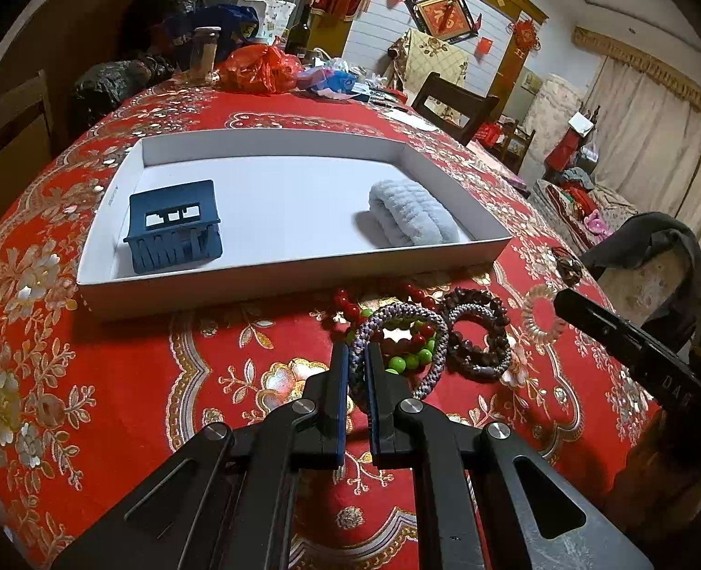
The range from the camera to the spot at pixel (238, 382) is 0.126 m.
The spot at pixel (144, 242) sits 0.134 m from the camera.
Of the spot at pixel (331, 44) and the spot at pixel (552, 287), the more distant from the viewpoint is the spot at pixel (331, 44).
As far as I can tell, the spot at pixel (359, 211) is 0.254 m from the camera.
The distance from the camera to the spot at pixel (491, 438) is 0.060 m.
The distance from the camera to the spot at pixel (399, 367) is 0.149 m.
The distance separating the spot at pixel (238, 382) and the spot at pixel (491, 438) is roughly 0.113 m.
